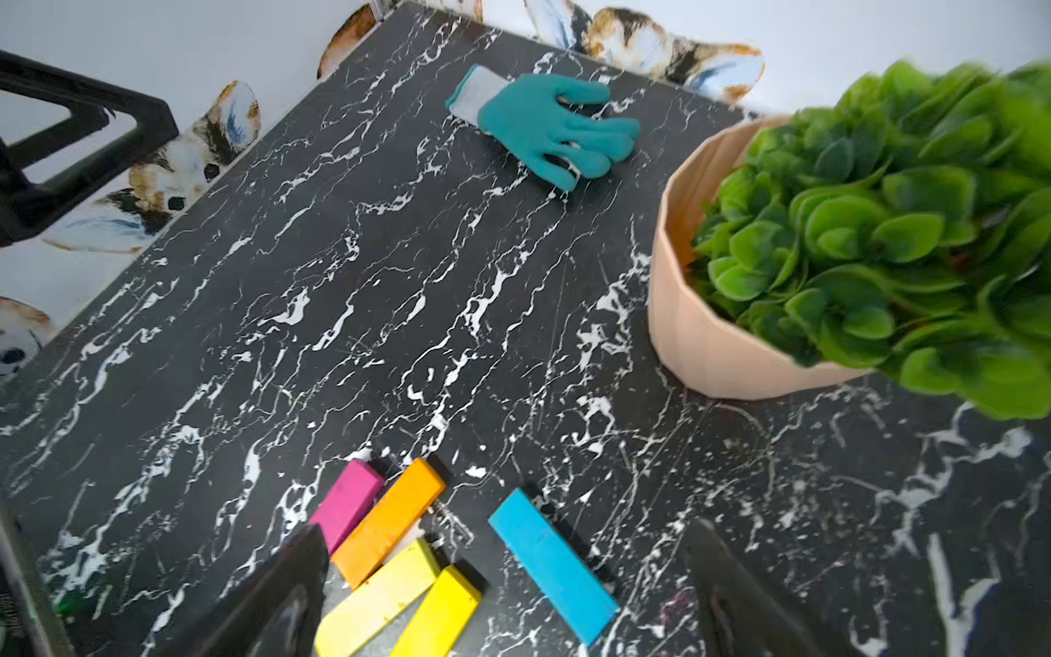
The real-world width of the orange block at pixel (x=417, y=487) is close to 28 mm.
